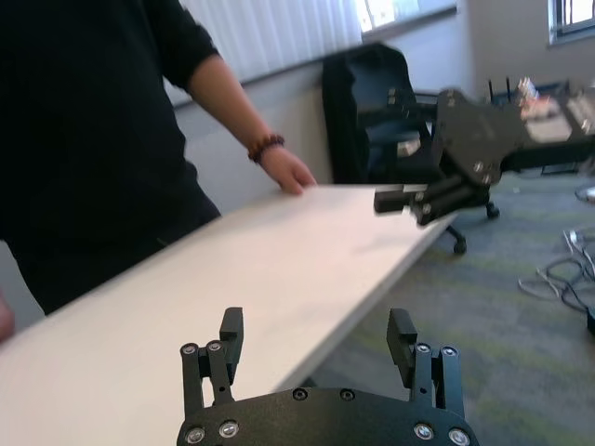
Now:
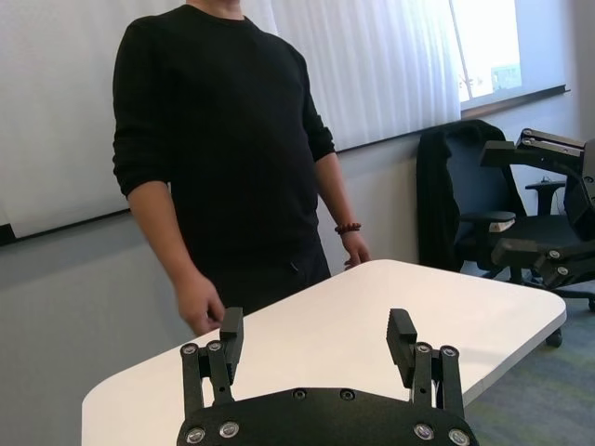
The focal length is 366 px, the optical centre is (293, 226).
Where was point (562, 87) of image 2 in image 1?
[454, 10]
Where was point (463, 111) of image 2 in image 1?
[364, 35]
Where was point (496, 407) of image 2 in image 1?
[416, 317]
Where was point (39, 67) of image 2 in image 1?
out of view
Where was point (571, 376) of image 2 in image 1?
[475, 277]
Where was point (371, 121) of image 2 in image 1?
[269, 48]
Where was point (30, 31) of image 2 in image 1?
out of view
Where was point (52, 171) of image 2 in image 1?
out of view
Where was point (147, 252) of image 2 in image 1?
hidden
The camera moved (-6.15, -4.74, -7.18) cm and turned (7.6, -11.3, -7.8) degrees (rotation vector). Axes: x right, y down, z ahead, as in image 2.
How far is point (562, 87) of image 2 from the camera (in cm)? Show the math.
Match in image 1: (454, 10)
Lens distortion: small
Corrected for the turn = (454, 10) rotated by (-7.6, 11.3, 7.8) degrees = (562, 79)
Disparity in y = 79 - 87 = -8 px, too small to triangulate
Estimated depth ≈ 261.6 cm
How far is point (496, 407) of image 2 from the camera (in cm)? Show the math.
Match in image 1: (416, 317)
Lens distortion: small
Corrected for the turn = (416, 317) rotated by (-7.6, 11.3, 7.8) degrees = (492, 406)
Disparity in x = 492 - 496 = -4 px, too small to triangulate
Estimated depth ≈ 131.1 cm
